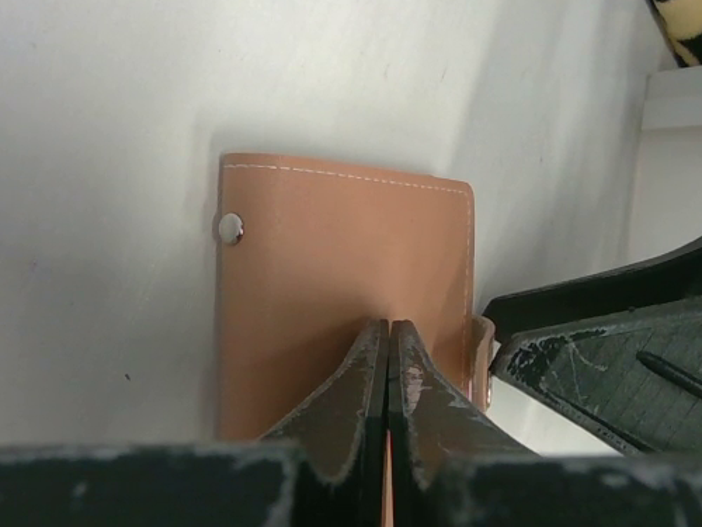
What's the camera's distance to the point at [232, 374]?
134 millimetres

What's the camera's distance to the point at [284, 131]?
147 millimetres

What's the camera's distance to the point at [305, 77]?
149 millimetres

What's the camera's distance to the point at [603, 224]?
265 millimetres

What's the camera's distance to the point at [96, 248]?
119 millimetres

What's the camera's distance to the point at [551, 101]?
228 millimetres

